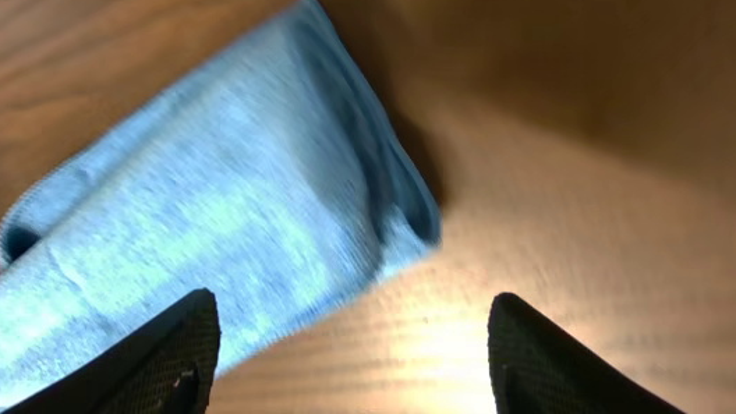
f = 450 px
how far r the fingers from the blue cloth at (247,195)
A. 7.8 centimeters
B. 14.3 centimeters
A
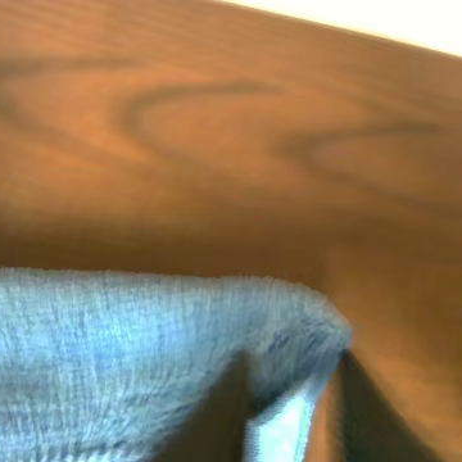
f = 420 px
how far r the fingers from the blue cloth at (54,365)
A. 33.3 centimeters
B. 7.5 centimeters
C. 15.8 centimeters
C
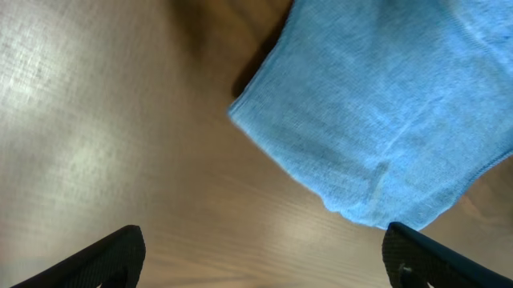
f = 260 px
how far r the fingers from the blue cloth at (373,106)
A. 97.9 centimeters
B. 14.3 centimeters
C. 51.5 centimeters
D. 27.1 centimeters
B
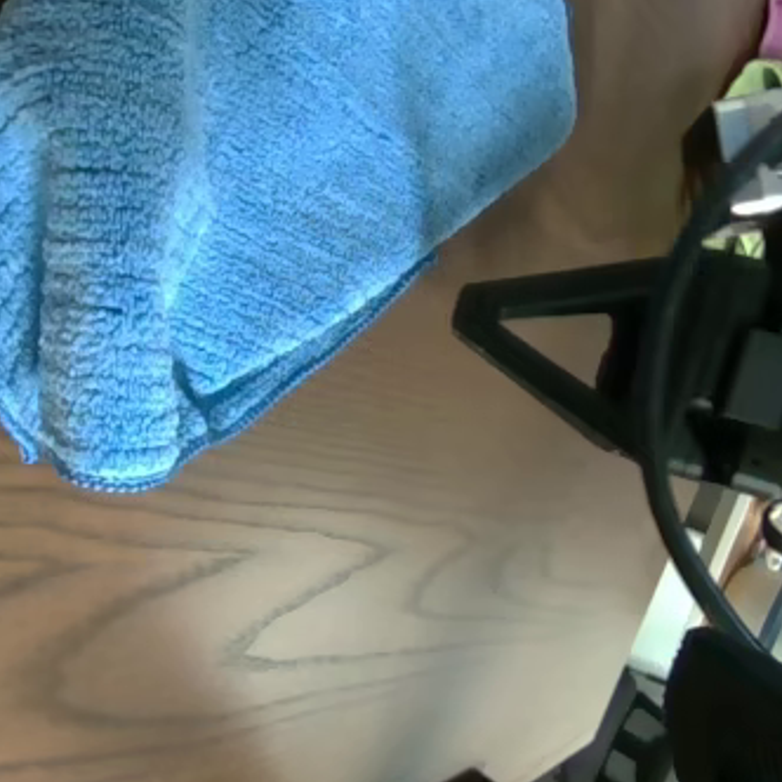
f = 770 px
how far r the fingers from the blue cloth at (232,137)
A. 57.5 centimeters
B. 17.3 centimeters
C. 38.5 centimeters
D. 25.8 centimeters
B
